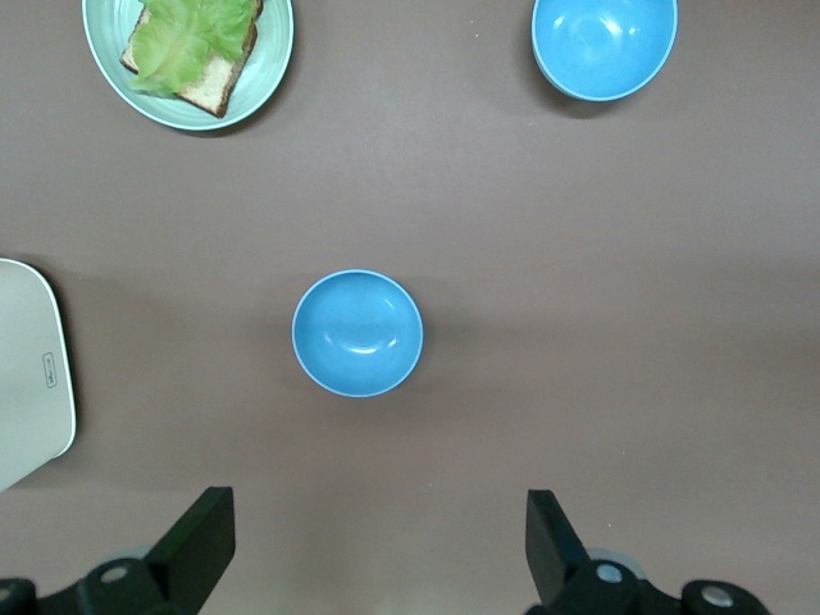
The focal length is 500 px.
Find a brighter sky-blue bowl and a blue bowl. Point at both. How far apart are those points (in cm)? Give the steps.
Brighter sky-blue bowl: pixel (602, 45), depth ≈ 49.6 cm
Blue bowl: pixel (358, 333), depth ≈ 55.0 cm
Difference across the image ≈ 38.6 cm
Depth difference = 55.0 - 49.6 = 5.4 cm
Straight-line distance = √(difference across the image² + depth difference²) = √(38.6² + 5.4²) = 39.0 cm
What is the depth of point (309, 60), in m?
0.500
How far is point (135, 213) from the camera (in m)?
0.529
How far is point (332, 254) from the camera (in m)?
0.541
